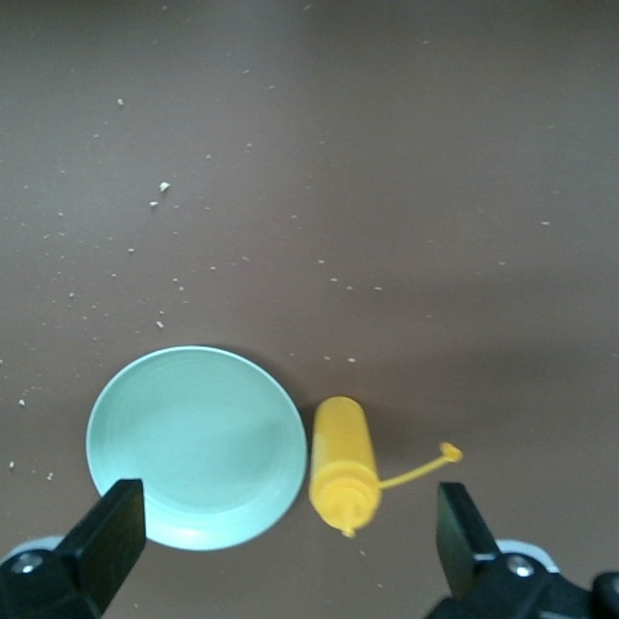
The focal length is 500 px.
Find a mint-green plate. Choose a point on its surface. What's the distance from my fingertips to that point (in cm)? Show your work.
Where the fingertips would meet: pixel (296, 493), depth ≈ 16.4 cm
Mint-green plate: pixel (190, 419), depth ≈ 46.9 cm
Forward = object depth - fingertip depth = 46.9 - 16.4 = 30.5 cm
Right of the fingertips ≈ -12.0 cm
Down from the fingertips ≈ 4.2 cm
Straight-line distance = √(forward² + right² + down²) = √(30.5² + (-12.0)² + 4.2²) = 33.0 cm
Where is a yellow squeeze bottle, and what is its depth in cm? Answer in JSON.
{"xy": [344, 484], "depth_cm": 33.2}
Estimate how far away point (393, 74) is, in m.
0.426
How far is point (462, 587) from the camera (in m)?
0.118
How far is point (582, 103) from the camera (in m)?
0.434
